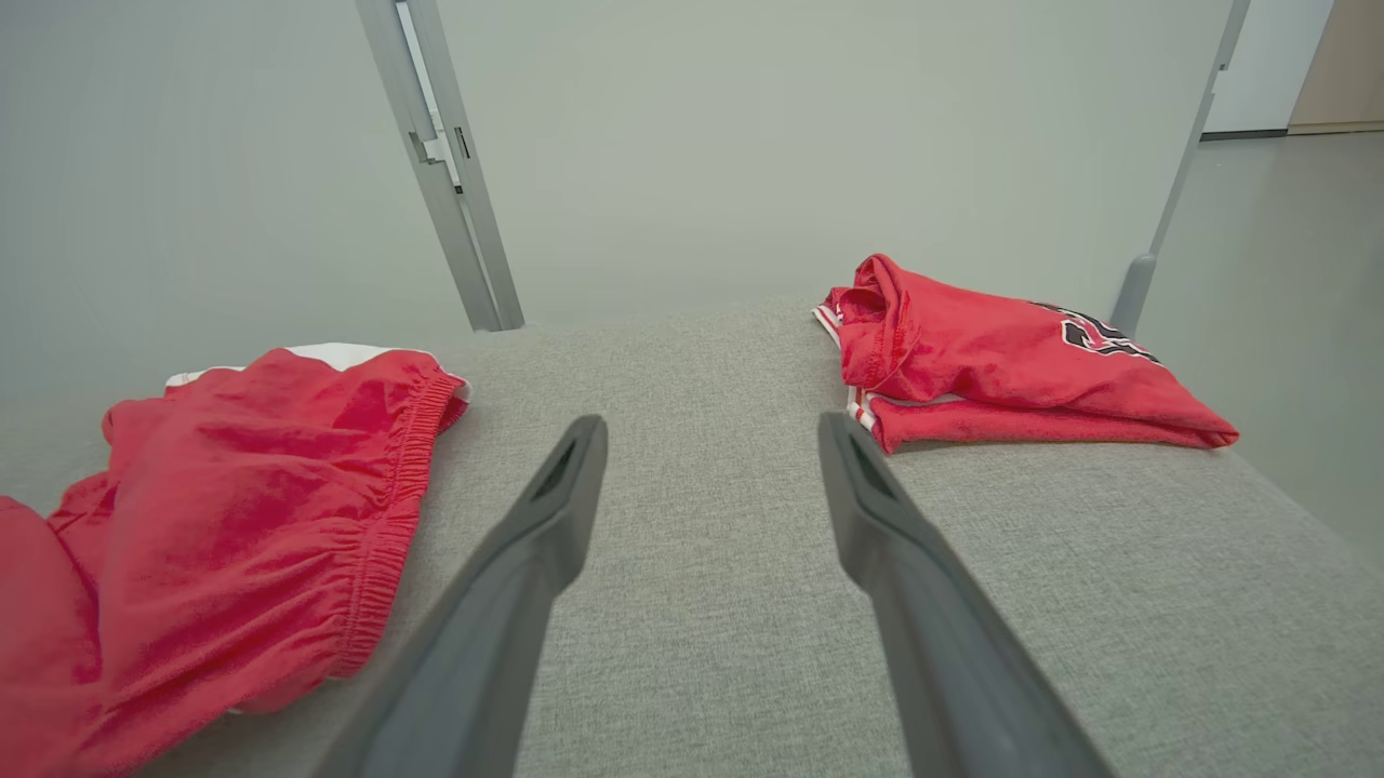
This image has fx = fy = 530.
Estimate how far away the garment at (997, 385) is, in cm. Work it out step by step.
Real size ≈ 21.2 cm
Edges: (832, 337), (1208, 448)
Apparent size = √((1208 - 832)² + (448 - 337)²) = 392 px
Depth = focal length × real size / apparent size = 530 × 21.2 / 392 = 28.7 cm
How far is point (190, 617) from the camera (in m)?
0.16
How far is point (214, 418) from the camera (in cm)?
23.9
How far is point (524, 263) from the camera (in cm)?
72.1
